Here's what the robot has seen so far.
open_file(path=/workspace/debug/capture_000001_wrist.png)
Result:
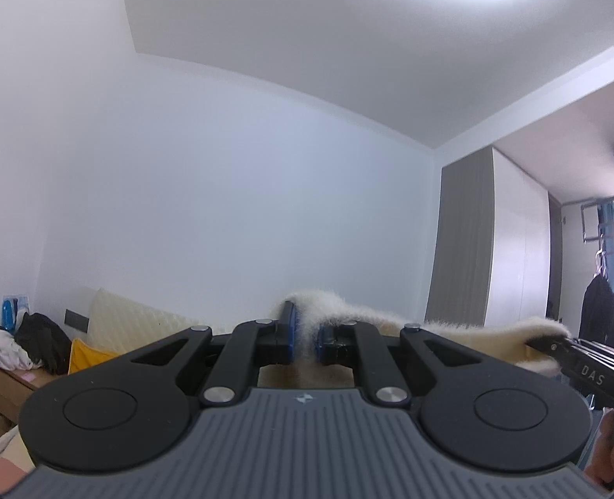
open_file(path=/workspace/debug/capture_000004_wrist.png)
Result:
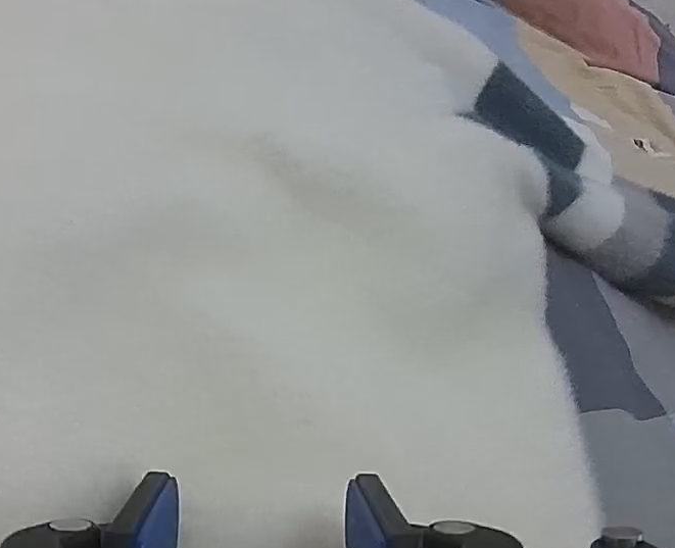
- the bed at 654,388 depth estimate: 0.38 m
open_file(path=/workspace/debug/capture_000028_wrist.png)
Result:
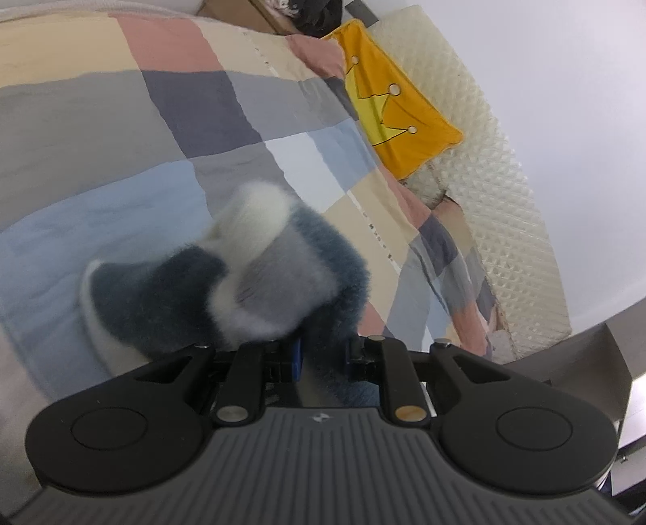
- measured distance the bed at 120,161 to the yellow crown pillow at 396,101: 1.01 m
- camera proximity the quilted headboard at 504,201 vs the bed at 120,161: The bed
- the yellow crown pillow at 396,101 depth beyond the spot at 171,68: 0.64 m
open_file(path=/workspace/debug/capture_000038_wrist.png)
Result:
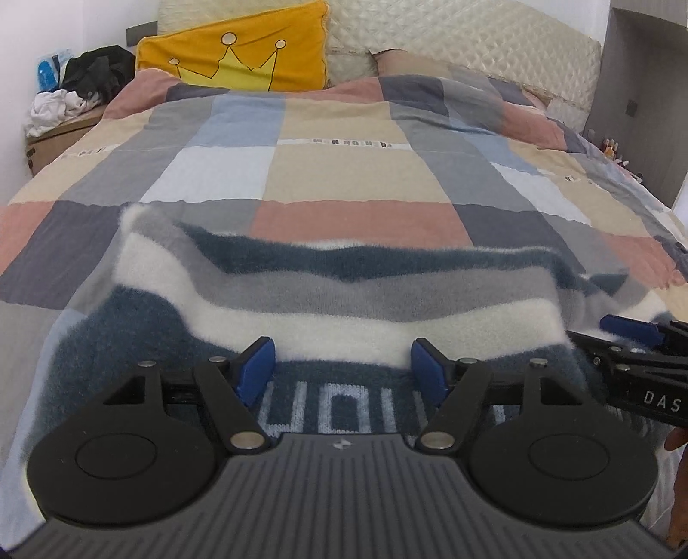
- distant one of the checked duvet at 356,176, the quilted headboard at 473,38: The quilted headboard
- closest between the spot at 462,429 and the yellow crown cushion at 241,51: The spot at 462,429
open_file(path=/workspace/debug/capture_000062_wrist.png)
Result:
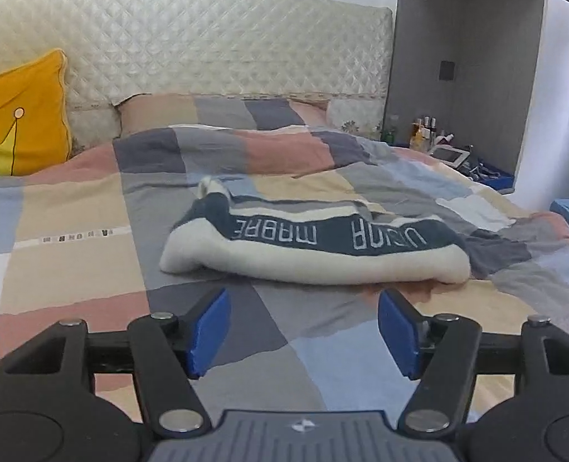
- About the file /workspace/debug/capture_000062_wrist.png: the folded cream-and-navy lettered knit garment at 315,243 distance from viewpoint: 0.68 m
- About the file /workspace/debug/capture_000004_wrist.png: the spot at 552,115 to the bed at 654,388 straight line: 0.23 m
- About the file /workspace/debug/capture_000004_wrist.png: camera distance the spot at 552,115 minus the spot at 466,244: 0.22 m
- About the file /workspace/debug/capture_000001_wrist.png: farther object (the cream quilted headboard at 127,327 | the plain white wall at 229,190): The plain white wall
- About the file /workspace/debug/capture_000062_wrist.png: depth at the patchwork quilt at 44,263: 0.67 m
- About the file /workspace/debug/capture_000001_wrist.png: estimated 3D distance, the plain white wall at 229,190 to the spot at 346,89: 0.90 m
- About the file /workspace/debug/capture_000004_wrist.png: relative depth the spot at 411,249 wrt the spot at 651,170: -0.42 m
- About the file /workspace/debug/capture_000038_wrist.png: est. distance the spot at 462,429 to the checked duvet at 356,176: 0.42 m
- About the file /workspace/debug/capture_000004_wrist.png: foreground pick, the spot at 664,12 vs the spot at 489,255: The spot at 489,255
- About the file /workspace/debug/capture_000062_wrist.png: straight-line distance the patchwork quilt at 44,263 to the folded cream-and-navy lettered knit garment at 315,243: 0.48 m
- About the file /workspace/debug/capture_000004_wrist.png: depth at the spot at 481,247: 0.32 m
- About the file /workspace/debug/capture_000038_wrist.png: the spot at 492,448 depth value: 0.06 m
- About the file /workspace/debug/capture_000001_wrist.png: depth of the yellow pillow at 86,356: 1.05 m
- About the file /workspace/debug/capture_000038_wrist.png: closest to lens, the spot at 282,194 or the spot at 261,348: The spot at 261,348
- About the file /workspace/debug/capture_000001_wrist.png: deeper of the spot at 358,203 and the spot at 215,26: The spot at 358,203
